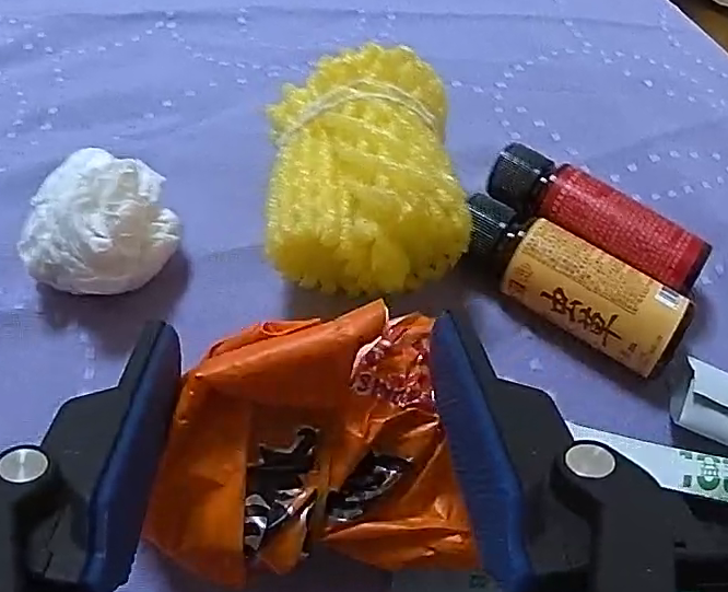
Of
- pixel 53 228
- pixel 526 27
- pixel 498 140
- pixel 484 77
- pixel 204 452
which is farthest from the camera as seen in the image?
pixel 526 27

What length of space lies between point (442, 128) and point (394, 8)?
4.87 inches

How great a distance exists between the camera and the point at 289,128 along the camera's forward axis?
0.19 m

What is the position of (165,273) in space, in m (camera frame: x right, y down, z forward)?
(-0.057, -0.006, 0.187)

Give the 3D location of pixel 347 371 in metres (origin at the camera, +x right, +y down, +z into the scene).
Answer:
(-0.003, 0.014, 0.120)

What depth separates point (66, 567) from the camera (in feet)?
0.21

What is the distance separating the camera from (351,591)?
139 millimetres

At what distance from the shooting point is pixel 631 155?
0.23m

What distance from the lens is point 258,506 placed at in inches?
4.61

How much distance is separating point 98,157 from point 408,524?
119mm

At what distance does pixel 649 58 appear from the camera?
263 mm

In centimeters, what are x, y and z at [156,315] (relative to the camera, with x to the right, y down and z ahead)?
(-5.6, 0.6, 17.9)

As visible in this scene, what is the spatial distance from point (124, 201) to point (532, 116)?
15.2cm

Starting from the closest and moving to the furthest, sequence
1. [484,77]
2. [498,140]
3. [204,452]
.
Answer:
1. [204,452]
2. [498,140]
3. [484,77]

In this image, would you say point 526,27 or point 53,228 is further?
point 526,27

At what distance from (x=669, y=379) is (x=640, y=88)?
135 mm

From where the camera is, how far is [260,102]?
23.6 centimetres

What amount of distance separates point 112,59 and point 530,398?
227mm

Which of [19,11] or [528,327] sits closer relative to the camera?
[528,327]

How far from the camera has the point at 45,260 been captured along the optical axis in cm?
16.4

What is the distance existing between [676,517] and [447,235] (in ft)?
0.34

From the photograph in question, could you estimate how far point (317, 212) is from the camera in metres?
0.16

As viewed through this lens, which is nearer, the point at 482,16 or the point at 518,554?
the point at 518,554
